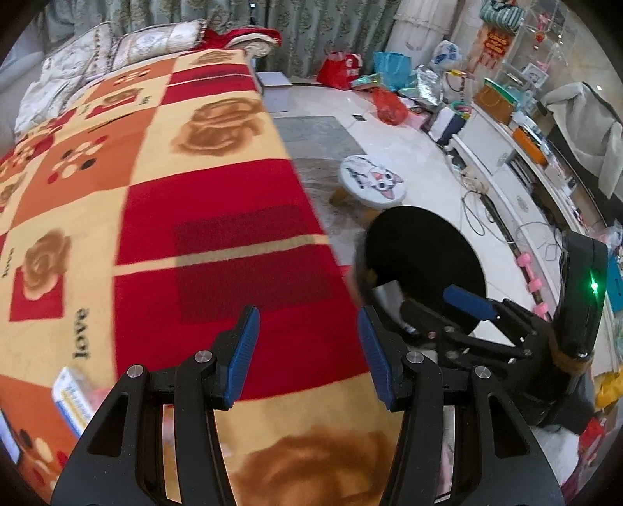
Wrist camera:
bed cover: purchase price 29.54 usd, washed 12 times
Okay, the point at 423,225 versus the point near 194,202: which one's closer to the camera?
The point near 194,202
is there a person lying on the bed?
no, nobody's on it.
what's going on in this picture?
a robot gripper with blue-tipped fingers is in a cluttered bedroom, next to a bed with a red, orange and cream floral cover, with a small cat-print stool, bags and a messy white desk nearby.
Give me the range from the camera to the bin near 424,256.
0.375 metres
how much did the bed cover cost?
the bed cover cost 29.54 usd.
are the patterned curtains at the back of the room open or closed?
the curtains are drawn closed.
